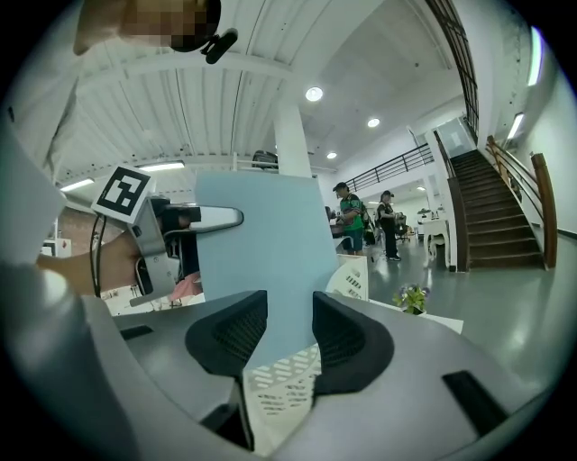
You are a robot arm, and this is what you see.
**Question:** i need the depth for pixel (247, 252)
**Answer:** Roughly 188 mm

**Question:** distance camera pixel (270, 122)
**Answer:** Roughly 1600 mm

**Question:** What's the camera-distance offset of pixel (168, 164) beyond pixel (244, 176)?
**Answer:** Roughly 1480 mm

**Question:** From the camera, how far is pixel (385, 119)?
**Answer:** Roughly 4220 mm

